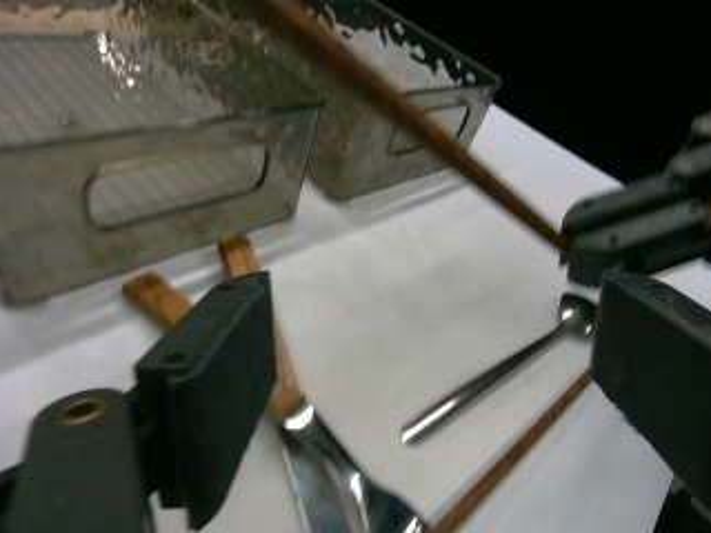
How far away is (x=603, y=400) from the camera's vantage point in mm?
251

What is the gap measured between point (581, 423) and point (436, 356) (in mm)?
81

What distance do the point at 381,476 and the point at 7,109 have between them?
0.977 feet

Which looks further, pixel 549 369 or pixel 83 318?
pixel 549 369

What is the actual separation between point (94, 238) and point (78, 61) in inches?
8.97

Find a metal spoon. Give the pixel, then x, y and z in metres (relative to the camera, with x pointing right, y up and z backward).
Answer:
(494, 369), at (0.073, -0.054, -0.247)

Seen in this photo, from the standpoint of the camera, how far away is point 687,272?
37.5 cm

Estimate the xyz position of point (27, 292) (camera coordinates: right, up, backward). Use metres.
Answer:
(-0.131, -0.010, -0.205)

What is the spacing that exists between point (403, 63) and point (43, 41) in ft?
0.900

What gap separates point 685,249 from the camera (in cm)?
14.3

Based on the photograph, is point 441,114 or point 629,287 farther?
point 441,114

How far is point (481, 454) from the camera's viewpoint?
210 millimetres

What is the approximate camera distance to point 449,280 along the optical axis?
29.3 cm

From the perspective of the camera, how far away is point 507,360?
25.4 cm

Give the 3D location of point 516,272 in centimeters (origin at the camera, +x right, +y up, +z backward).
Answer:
(10.9, -0.4, -31.7)

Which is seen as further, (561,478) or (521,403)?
(521,403)

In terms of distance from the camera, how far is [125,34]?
0.410m

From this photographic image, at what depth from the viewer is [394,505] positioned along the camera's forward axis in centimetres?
17.8
